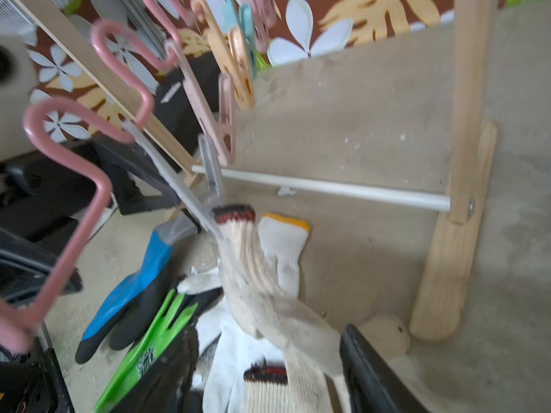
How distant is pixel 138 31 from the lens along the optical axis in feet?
2.213

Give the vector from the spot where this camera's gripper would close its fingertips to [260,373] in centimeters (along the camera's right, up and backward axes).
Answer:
(-1.1, -8.9, -11.3)

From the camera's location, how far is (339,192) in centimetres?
28.0

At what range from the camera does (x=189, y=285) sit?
28.8 centimetres

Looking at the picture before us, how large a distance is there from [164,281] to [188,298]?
0.160 feet

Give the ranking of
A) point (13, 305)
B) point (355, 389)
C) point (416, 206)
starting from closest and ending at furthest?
1. point (355, 389)
2. point (13, 305)
3. point (416, 206)

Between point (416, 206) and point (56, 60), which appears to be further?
point (56, 60)

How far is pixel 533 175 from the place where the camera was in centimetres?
21.6

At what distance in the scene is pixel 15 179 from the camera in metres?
0.145

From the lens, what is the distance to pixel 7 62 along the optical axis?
0.396ft

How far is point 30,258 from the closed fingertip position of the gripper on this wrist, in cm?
11.8

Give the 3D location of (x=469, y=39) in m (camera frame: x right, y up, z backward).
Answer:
(0.088, 0.071, -0.109)

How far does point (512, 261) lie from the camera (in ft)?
0.630

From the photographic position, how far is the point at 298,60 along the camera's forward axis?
0.534m

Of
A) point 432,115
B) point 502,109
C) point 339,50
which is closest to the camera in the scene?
point 502,109

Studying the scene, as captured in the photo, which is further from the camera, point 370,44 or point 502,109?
point 370,44

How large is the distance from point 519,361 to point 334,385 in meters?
0.127

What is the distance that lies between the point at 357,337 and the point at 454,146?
5.35 inches

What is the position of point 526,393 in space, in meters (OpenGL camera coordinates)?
(0.162, -0.113, -0.157)

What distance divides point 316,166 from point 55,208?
0.289 meters

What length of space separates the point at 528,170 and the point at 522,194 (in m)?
0.026

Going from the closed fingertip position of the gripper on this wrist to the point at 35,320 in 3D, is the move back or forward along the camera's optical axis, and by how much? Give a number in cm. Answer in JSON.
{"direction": "back", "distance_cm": 2.4}

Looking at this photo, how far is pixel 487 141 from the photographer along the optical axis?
0.237 m

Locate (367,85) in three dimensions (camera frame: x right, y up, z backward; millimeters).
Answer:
(149, 183, -381)

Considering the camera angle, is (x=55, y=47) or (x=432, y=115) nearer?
(x=432, y=115)

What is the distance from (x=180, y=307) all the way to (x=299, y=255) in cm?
16.6

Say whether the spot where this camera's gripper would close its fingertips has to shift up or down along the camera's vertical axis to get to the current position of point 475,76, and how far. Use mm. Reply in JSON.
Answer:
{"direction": "up", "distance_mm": 111}
